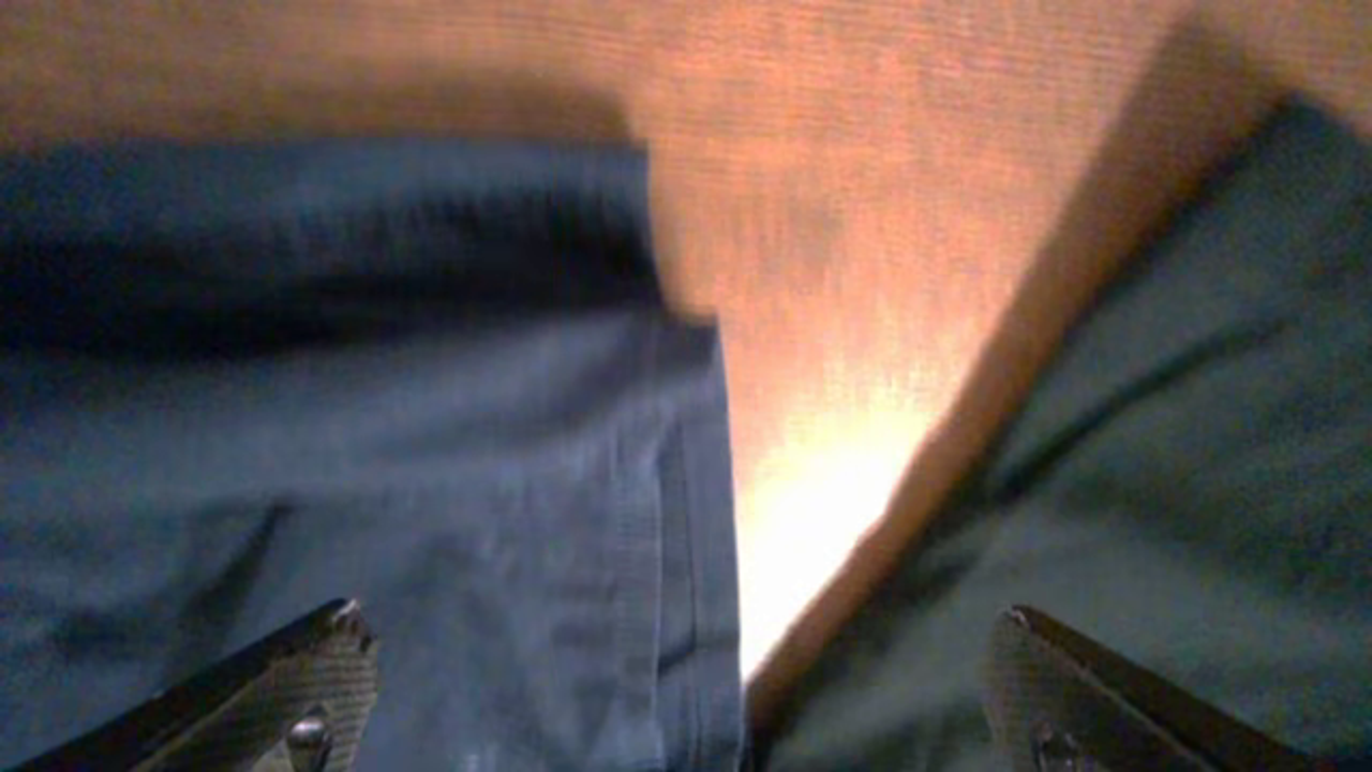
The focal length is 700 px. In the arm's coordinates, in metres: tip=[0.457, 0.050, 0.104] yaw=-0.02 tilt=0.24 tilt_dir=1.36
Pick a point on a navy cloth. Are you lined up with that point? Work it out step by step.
Navy cloth: at (365, 387)
Going straight down, the gripper lands at: (664, 436)
Error right in the picture ≈ -0.068 m
Error up in the picture ≈ 0.021 m
Picture right, in the arm's axes = (cos(yaw), sin(yaw)) = (cos(-0.02), sin(-0.02)) = (1.000, -0.020)
Picture up, in the arm's axes = (-sin(yaw), cos(yaw)) = (0.020, 1.000)
Move = error right · picture right + error up · picture up = -0.068 · (1.000, -0.020) + 0.021 · (0.020, 1.000) = (-0.068, 0.022) m
Target = tip + move = (0.457, 0.050) + (-0.068, 0.022) = (0.389, 0.072) m
Distance to move = √((-0.068)² + 0.022²) = 0.071 m
Lined up (within 0.02 m)? 0.071 ≥ 0.02, so no
